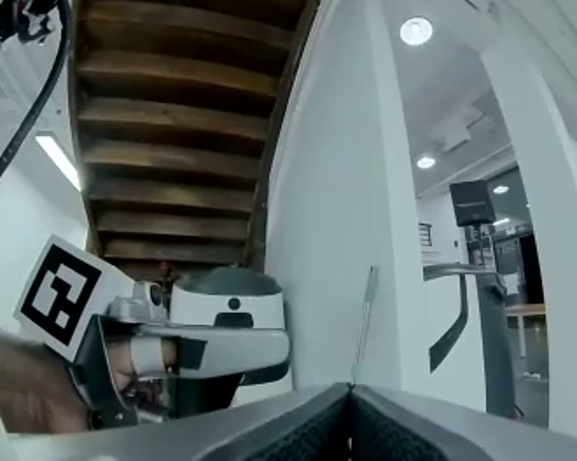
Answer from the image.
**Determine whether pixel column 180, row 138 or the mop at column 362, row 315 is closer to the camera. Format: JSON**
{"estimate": "mop at column 362, row 315"}

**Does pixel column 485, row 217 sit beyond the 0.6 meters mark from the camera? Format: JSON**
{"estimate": true}

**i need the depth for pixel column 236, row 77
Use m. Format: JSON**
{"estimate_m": 1.43}

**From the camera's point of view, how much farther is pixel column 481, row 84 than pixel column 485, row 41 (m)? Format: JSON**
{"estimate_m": 3.06}

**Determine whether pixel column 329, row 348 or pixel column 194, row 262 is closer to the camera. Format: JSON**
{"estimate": "pixel column 329, row 348"}

